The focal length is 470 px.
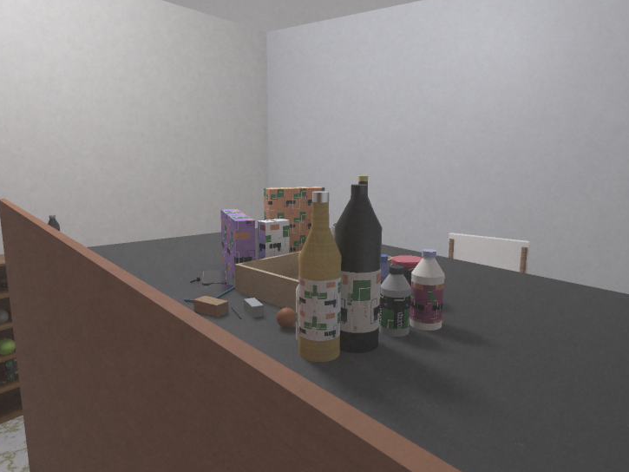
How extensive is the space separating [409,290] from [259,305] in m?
0.337

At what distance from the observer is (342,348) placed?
881 mm

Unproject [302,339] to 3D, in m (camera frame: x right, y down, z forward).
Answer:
(-0.022, 0.188, 0.844)

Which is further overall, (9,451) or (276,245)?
(9,451)

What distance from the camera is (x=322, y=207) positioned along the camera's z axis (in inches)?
31.85

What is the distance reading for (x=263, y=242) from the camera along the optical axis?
4.549 feet

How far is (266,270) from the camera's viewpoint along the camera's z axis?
131.5 centimetres

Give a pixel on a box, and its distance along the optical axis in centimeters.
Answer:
(211, 305), 106.0 centimeters

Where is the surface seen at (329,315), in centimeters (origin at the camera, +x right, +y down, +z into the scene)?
(2.6, 14.0, 82.2)

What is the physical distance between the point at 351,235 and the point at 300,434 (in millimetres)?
543

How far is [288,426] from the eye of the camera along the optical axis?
0.326 meters

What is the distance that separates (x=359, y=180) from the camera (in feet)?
4.726

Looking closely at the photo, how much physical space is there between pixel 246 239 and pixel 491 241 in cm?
165.4

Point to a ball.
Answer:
(286, 317)

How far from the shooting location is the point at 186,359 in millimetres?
457

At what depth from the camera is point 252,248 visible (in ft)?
4.244

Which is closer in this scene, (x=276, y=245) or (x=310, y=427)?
(x=310, y=427)

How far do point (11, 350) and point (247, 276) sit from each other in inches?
67.48

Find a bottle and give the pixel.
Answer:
(427, 293)

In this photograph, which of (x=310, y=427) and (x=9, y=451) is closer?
(x=310, y=427)
